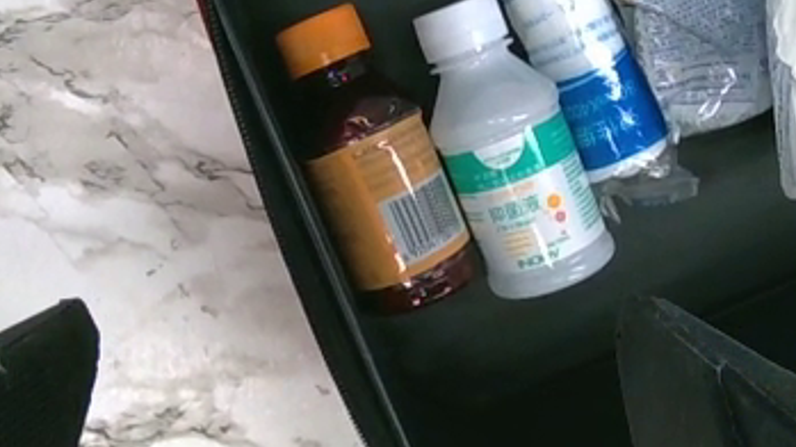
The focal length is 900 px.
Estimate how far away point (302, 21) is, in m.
0.285
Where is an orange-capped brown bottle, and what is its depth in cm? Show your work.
Pixel: (375, 167)
Edge pixels: (315, 17), (426, 302)
Size in pixels = √((426 − 315)² + (302 − 17)²) = 306 px
Real size ≈ 9.9 cm
Distance from the camera = focal length × real size / size in pixels = 900 × 9.9 / 306 = 29.1 cm
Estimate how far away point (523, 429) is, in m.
0.322
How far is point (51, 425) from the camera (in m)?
0.129
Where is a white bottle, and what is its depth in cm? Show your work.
Pixel: (500, 133)
Edge pixels: (454, 6), (560, 288)
Size in pixels = √((560 − 454)² + (288 − 6)²) = 301 px
Real size ≈ 9.9 cm
Distance from the camera = focal length × real size / size in pixels = 900 × 9.9 / 301 = 29.6 cm
